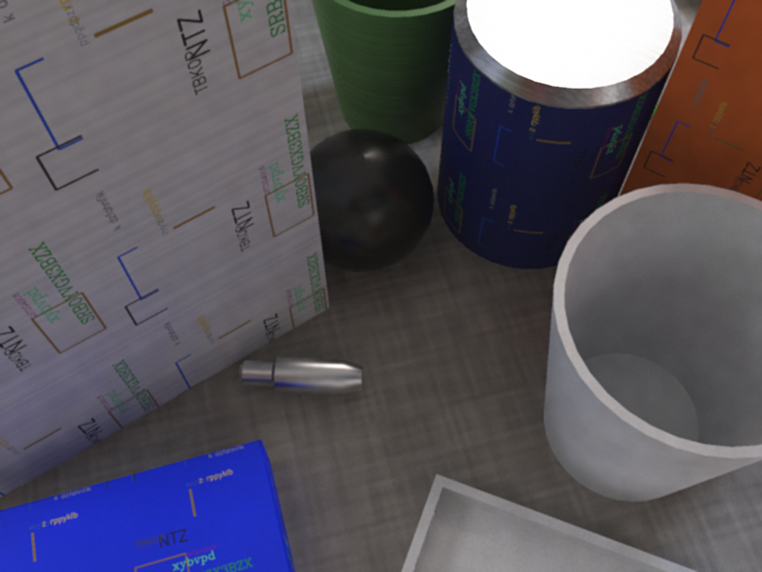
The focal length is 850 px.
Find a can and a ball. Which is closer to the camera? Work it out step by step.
Can: pixel (546, 117), depth: about 26.6 cm
Ball: pixel (370, 199), depth: about 30.9 cm
Depths: 26.6 < 30.9
Answer: can
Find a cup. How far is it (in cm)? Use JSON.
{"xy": [658, 342], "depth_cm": 32.1}
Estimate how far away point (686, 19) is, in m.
0.42
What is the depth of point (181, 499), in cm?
28.3
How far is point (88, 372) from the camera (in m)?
0.28
